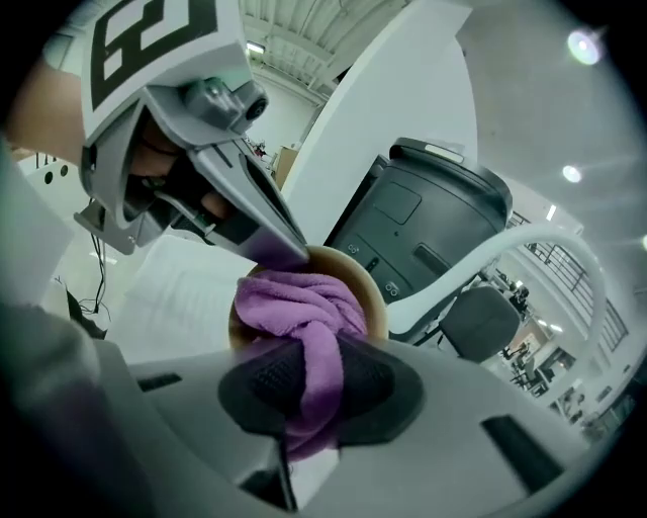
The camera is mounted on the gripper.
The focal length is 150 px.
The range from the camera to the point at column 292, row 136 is 257.4 cm.
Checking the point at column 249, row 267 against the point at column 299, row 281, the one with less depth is the point at column 299, row 281.
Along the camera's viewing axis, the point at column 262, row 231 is 7.7 cm out.
